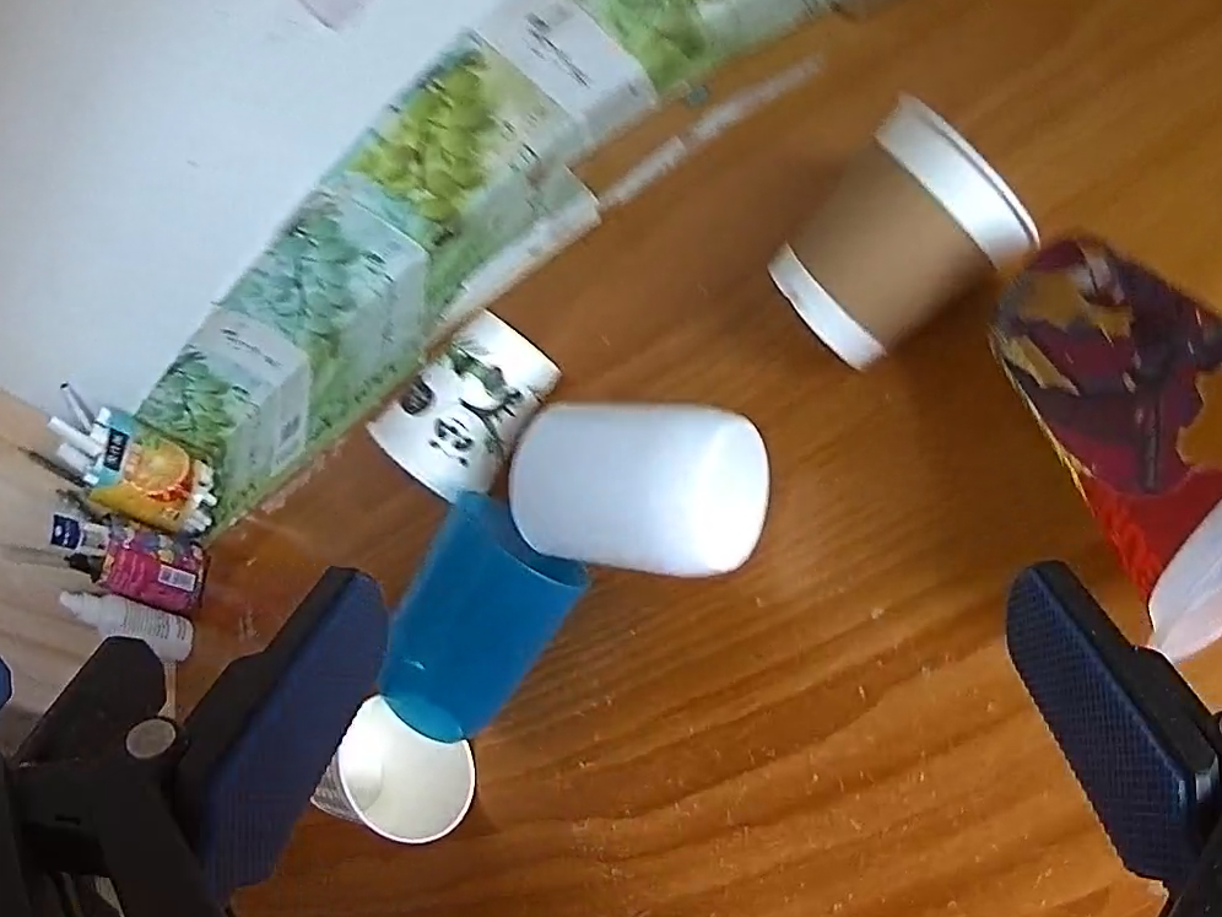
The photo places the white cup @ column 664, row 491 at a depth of 26.0 cm.
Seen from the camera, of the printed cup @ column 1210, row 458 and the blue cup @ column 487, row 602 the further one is the blue cup.
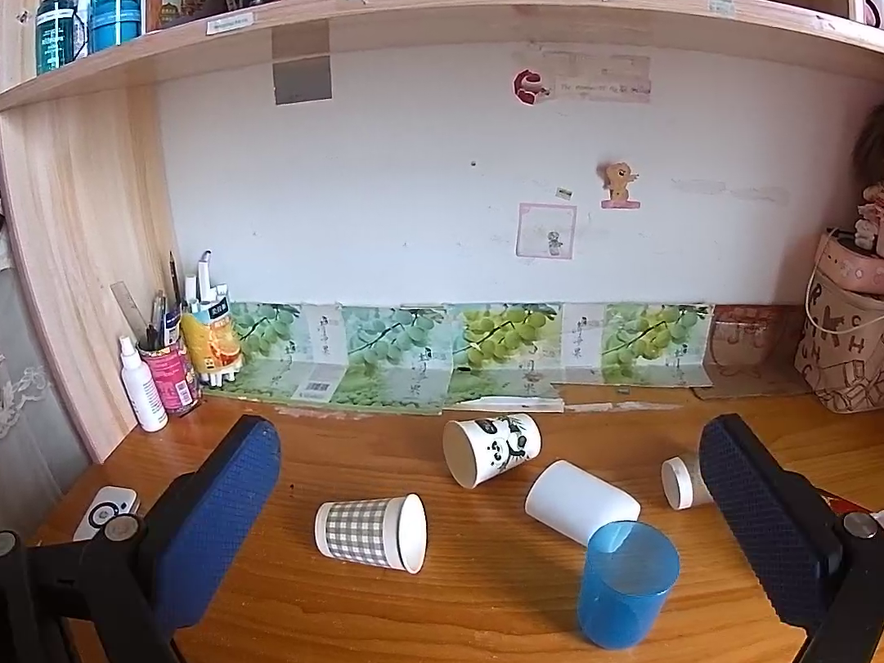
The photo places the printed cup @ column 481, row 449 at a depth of 46.6 cm.
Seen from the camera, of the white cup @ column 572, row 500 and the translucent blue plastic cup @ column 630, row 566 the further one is the white cup.
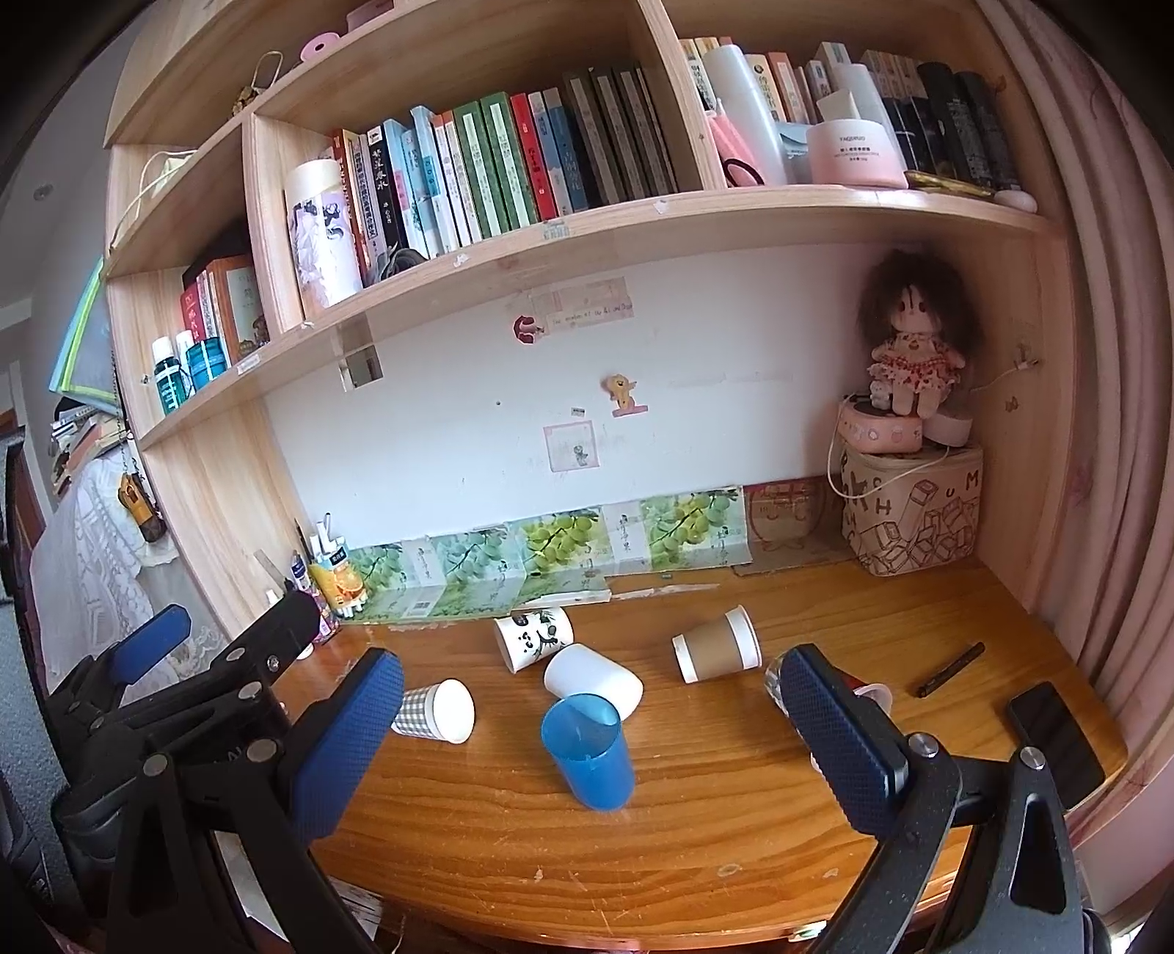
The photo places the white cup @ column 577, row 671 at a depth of 44.8 cm.
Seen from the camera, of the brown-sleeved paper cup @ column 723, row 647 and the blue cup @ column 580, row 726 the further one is the brown-sleeved paper cup.
